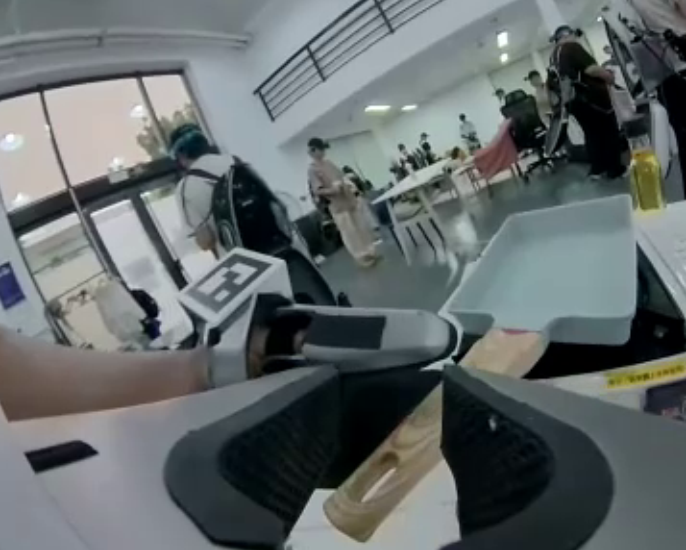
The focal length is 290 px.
Relative to the camera, the surface at (356,206) sits at a depth of 3.3 m.
The camera sees the surface at (208,56) at a depth of 4.2 m.
A straight line from the surface at (356,206) to the surface at (402,127) would be 2.5 m long.
The extra depth of the surface at (250,64) over the surface at (535,20) is 2.0 m.
For the surface at (402,127) versus the surface at (364,47), closer to the camera is the surface at (364,47).
Measured point to point, the surface at (148,214) and the surface at (208,56) are 3.1 m apart.
